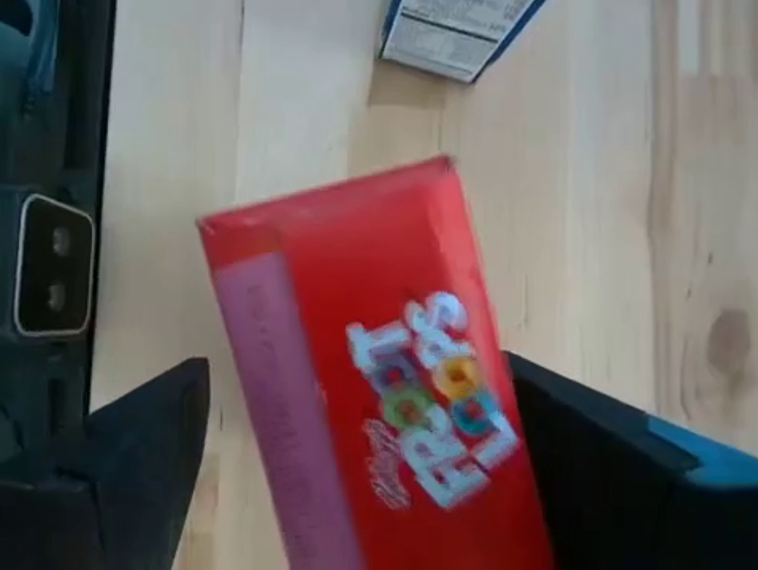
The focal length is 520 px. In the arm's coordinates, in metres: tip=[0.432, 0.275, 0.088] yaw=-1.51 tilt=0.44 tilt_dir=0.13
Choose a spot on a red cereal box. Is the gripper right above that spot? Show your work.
Red cereal box: pixel (367, 372)
Spot straight below the gripper: (353, 371)
Error right in the picture ≈ -0.001 m
Error up in the picture ≈ 0.003 m
Picture right, in the arm's axes = (cos(yaw), sin(yaw)) = (cos(-1.51), sin(-1.51)) = (0.061, -0.998)
Picture up, in the arm's axes = (-sin(yaw), cos(yaw)) = (0.998, 0.061)
Move = error right × picture right + error up × picture up = -0.001 × (0.061, -0.998) + 0.003 × (0.998, 0.061) = (0.003, 0.001) m
Target = tip + move = (0.432, 0.275) + (0.003, 0.001) = (0.435, 0.276) m
Length of the move = √(0.003² + 0.001²) = 0.003 m
Lined up (within 0.02 m)? 0.003 < 0.02, so yes
